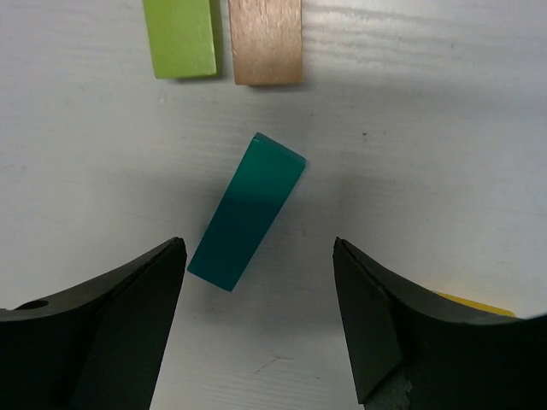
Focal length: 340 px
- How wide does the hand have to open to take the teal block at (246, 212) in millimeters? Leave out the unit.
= 25
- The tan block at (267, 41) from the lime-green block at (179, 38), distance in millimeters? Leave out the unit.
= 33
